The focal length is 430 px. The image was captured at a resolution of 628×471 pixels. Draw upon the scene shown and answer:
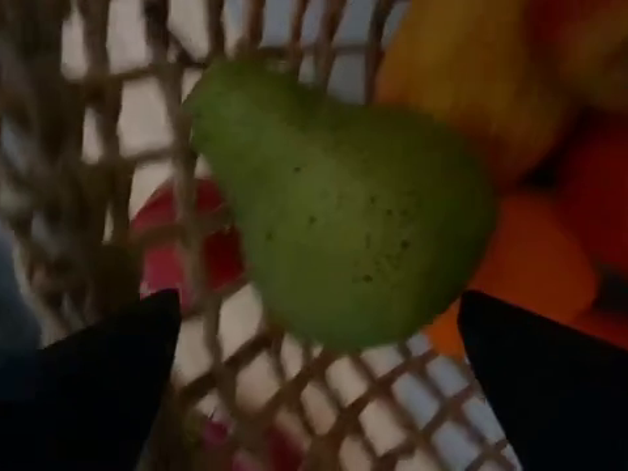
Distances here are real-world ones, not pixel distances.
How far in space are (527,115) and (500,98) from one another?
10 mm

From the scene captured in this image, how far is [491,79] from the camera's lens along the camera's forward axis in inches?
5.35

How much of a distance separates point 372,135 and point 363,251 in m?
0.03

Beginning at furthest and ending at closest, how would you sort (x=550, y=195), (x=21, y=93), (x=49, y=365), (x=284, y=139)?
(x=550, y=195) → (x=284, y=139) → (x=21, y=93) → (x=49, y=365)

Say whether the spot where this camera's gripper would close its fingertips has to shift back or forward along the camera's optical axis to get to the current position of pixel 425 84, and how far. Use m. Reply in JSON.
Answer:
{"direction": "forward", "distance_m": 0.033}

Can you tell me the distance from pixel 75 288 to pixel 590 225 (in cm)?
15.3

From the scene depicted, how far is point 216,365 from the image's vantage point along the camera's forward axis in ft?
0.41

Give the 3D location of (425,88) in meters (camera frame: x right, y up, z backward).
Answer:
(0.037, 0.049, -0.143)

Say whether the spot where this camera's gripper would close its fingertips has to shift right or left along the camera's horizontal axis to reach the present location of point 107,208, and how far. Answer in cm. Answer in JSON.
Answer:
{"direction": "left", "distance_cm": 5.4}

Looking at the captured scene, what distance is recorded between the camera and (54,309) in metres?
0.10

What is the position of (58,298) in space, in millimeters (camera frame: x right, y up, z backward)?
(-60, -15, -95)

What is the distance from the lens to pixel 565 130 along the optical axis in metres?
0.14

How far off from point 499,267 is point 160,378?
11.9cm

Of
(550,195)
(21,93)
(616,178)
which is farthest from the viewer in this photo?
(550,195)

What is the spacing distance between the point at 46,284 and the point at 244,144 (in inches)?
2.27

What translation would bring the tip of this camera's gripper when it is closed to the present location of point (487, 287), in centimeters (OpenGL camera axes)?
(5.8, 0.2, -4.5)

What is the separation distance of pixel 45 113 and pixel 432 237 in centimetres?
9.0

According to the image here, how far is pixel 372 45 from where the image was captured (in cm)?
19.2

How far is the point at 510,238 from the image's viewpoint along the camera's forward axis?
0.15 metres

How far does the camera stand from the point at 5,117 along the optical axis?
8.4 centimetres

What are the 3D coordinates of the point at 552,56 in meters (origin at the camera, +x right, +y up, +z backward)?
(0.068, 0.051, -0.124)

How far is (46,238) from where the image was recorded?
92mm

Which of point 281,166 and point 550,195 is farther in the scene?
point 550,195

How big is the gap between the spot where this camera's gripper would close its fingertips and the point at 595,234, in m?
0.10

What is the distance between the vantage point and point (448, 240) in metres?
0.10

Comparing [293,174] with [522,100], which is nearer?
[293,174]

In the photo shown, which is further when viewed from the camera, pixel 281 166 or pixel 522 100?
pixel 522 100
